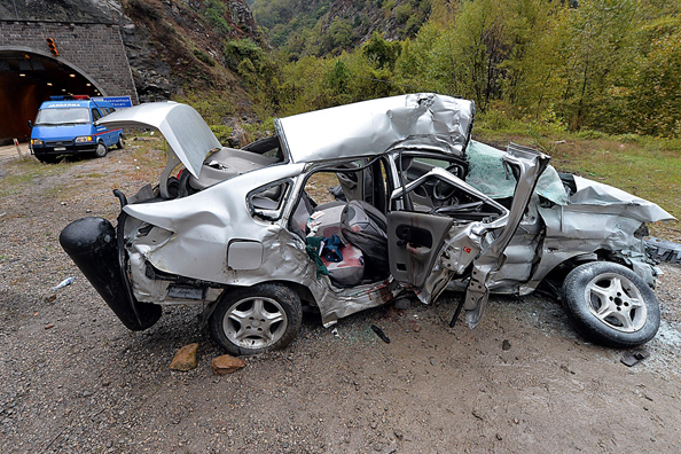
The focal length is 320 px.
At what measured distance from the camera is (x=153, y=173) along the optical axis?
890 centimetres

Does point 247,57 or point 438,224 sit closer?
point 438,224

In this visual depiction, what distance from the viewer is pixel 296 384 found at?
7.93ft

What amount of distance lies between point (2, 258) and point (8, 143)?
67.4 ft

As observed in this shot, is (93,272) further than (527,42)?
No

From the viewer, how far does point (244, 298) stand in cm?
248

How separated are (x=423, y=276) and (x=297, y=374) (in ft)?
4.00

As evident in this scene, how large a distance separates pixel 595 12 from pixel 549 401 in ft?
53.6

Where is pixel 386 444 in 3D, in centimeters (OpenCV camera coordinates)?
(29, 133, 200)

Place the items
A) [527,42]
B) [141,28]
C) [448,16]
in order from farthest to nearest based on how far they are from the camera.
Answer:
[448,16], [141,28], [527,42]

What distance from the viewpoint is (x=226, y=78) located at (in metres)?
22.5

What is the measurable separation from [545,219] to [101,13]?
23.5 m

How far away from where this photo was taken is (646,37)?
41.5 ft

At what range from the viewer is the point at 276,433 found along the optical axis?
2.09 metres

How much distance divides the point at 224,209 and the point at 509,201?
2380 mm

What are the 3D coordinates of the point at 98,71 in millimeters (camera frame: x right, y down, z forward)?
(-12279, -7924, 16583)

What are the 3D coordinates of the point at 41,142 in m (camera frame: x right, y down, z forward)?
(-8.60, -2.45, 9.56)

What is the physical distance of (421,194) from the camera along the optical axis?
3355 millimetres

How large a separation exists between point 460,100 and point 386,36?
61.1 m

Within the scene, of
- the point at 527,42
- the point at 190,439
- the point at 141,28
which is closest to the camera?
the point at 190,439

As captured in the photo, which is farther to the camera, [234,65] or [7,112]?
[234,65]

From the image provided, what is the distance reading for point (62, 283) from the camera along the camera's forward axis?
12.4 feet

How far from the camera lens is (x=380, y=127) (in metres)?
2.69
